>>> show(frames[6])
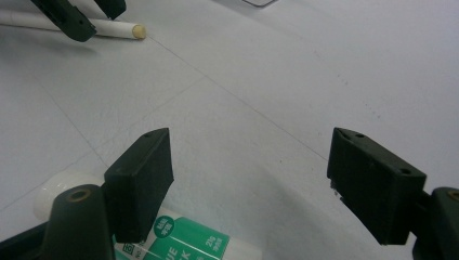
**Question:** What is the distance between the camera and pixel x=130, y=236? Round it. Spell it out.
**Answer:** seven centimetres

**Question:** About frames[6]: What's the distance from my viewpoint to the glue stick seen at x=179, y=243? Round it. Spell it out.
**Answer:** nine centimetres

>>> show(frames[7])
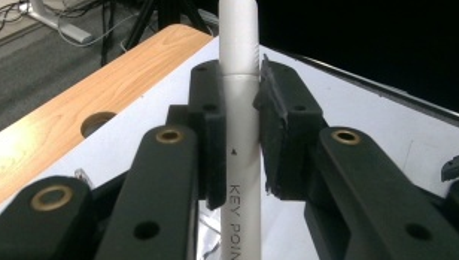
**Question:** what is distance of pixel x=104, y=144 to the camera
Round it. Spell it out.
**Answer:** thirty-four centimetres

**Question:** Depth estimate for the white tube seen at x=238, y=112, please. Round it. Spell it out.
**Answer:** ten centimetres

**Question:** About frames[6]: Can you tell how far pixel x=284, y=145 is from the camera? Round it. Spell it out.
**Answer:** fifteen centimetres

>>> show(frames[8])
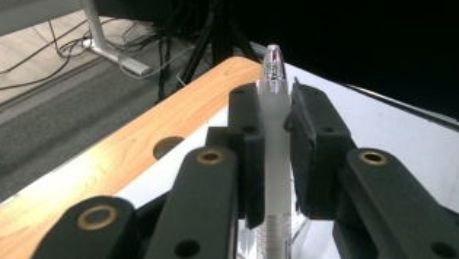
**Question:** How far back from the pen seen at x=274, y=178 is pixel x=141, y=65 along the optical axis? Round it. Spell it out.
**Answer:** one hundred fifty-seven centimetres

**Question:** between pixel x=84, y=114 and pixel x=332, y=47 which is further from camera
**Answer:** pixel x=84, y=114

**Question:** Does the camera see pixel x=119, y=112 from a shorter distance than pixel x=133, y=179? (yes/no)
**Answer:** no

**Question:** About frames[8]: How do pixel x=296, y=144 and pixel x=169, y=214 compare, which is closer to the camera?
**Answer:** pixel x=169, y=214

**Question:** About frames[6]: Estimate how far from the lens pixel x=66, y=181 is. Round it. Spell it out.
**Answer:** ten centimetres

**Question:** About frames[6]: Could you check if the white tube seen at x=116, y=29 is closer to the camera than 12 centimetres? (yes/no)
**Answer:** no

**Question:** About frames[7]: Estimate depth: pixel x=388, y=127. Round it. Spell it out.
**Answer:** forty centimetres

